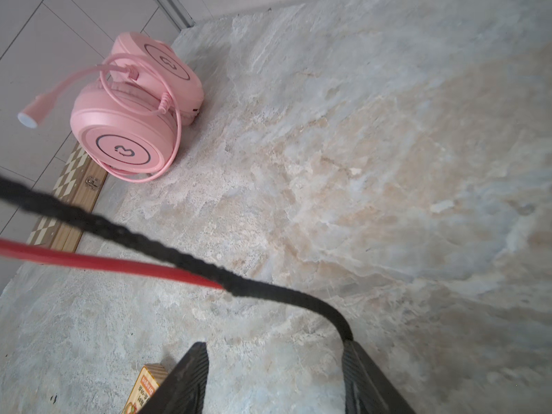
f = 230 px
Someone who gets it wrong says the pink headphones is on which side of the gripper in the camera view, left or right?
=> Right.
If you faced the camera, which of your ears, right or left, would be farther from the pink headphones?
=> Left.
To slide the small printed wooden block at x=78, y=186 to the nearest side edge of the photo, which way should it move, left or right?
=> Left.
